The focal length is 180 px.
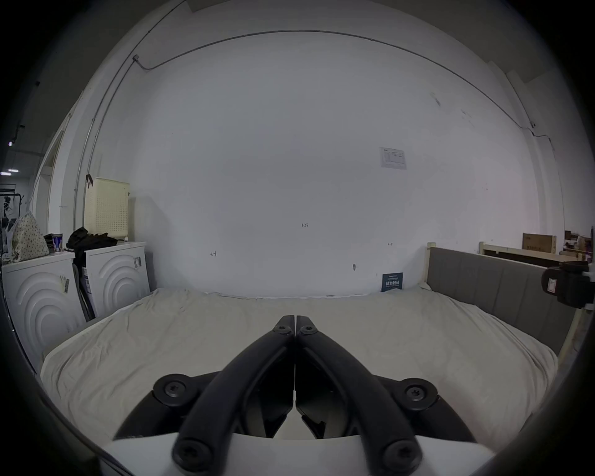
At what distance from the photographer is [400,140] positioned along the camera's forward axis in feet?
3.583

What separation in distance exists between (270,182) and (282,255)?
0.490 meters

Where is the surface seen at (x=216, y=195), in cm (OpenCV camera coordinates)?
(-56.3, -30.1, 112.1)

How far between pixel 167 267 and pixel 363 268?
150.5 centimetres

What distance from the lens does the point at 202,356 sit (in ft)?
1.489

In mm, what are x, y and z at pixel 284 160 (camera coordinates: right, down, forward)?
(-86, -524, 1105)

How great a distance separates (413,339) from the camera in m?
0.525

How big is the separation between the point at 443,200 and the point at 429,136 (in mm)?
575

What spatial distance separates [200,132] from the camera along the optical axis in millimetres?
1081

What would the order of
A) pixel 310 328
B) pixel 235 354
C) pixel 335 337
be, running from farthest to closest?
pixel 335 337
pixel 235 354
pixel 310 328

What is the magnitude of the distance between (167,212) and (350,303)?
146.8 centimetres

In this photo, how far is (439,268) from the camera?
919 millimetres

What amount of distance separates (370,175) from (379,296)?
2.704ft

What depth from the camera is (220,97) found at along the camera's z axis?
1.053m

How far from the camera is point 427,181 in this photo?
1.112 meters

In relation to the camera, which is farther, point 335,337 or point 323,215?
point 323,215

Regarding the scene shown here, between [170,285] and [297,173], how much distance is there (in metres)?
1.311

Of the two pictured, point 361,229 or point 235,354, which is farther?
point 361,229

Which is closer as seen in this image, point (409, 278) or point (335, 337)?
point (335, 337)

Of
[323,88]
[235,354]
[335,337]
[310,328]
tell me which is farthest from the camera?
[323,88]

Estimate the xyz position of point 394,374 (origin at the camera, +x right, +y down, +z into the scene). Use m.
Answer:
(0.294, 0.414, 0.380)

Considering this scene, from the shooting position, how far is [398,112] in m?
1.071

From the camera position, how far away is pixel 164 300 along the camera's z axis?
826mm
